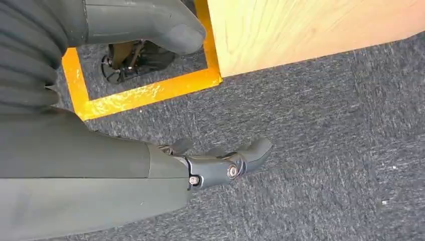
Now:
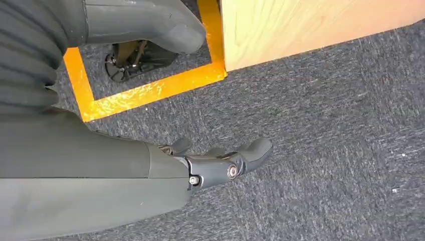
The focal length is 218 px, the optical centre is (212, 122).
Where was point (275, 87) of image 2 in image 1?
[269, 94]
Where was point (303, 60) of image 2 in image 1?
[298, 69]
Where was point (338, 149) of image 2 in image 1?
[329, 159]
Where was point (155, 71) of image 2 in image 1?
[151, 73]
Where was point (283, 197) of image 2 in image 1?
[273, 204]
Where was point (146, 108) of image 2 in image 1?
[140, 110]
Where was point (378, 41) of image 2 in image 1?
[372, 53]
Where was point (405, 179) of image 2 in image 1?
[395, 192]
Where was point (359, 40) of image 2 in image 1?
[354, 52]
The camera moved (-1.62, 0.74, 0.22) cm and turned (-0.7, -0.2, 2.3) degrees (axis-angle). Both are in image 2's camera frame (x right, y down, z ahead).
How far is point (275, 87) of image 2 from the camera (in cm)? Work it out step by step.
In image 1: (269, 94)
Lens distortion: small
With the camera's turn undone = (269, 94) rotated by (0.7, 0.2, -2.3) degrees = (269, 89)
Parallax in x = 269 - 275 = -6 px, too small to triangulate
Depth by eye: about 58.7 cm
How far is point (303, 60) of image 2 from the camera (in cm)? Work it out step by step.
In image 1: (298, 69)
Lens distortion: small
With the camera's turn undone = (298, 69) rotated by (0.7, 0.2, -2.3) degrees = (297, 63)
Parallax in x = 297 - 303 = -6 px, too small to triangulate
Depth by eye: about 57.7 cm
